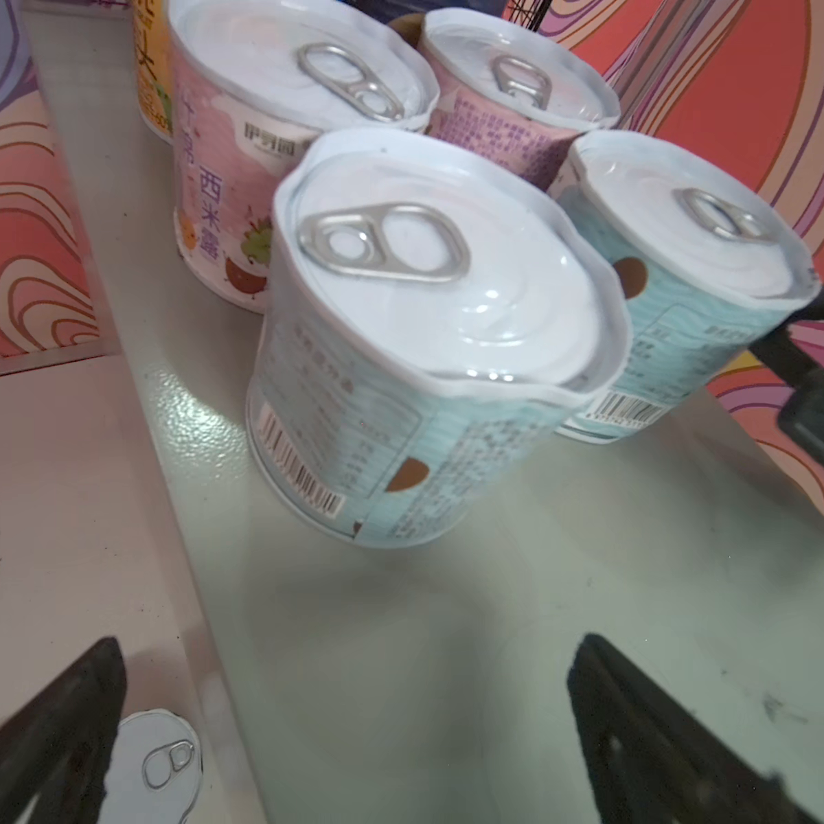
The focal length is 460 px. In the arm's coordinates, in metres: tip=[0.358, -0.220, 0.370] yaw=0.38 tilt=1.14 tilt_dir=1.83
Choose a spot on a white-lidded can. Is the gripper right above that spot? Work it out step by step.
White-lidded can: pixel (448, 321)
Spot straight below the gripper: (330, 679)
Gap right in the picture ≈ 0.007 m
Gap up in the picture ≈ 0.044 m
Picture right, in the arm's axes = (cos(yaw), sin(yaw)) = (cos(0.38), sin(0.38)) = (0.929, 0.371)
Picture up, in the arm's axes = (-sin(yaw), cos(yaw)) = (-0.371, 0.929)
Move = gap right · picture right + gap up · picture up = 0.007 · (0.929, 0.371) + 0.044 · (-0.371, 0.929) = (-0.010, 0.043) m
New position = tip + move = (0.358, -0.220) + (-0.010, 0.043) = (0.348, -0.177) m
Length of the move = √((-0.010)² + 0.043²) = 0.044 m
Lined up (within 0.02 m)? 0.044 ≥ 0.02, so no
